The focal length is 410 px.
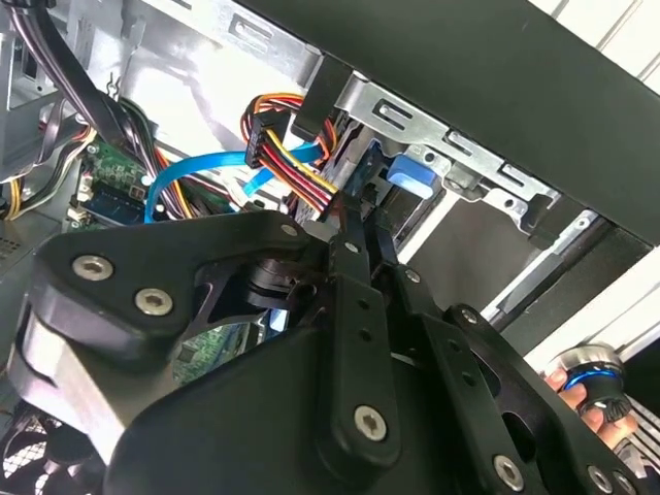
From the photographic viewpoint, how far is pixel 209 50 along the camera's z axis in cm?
27.1

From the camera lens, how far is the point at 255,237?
0.105 m

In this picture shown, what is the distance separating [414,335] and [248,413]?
0.171 feet

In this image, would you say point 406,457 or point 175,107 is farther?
point 175,107

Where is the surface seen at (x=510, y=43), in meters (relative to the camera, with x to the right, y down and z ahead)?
(0.049, -0.054, 0.108)

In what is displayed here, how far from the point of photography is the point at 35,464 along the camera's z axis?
1.031ft

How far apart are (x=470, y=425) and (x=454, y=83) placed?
0.088 metres

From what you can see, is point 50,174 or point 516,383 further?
point 50,174

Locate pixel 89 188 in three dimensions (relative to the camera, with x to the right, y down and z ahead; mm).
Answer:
(-180, -42, 304)

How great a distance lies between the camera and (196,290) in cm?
9.4

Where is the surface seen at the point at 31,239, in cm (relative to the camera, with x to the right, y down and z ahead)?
(-23.2, -0.4, 31.5)

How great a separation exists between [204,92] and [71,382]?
25.8 cm

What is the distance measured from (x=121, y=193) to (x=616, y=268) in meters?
0.314

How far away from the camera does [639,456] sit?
19.45 inches

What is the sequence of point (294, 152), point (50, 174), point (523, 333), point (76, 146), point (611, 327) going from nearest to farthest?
point (523, 333) < point (294, 152) < point (76, 146) < point (50, 174) < point (611, 327)

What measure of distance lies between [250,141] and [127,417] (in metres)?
0.116

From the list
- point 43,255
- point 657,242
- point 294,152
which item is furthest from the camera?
point 294,152

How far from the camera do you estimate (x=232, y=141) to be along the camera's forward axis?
1.007ft

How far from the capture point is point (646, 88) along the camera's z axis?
0.114 metres

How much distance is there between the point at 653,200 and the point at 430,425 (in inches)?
4.36

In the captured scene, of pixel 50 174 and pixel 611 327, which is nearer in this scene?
pixel 50 174

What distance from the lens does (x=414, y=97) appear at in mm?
117

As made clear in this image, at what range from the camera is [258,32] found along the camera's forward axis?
11.1 centimetres
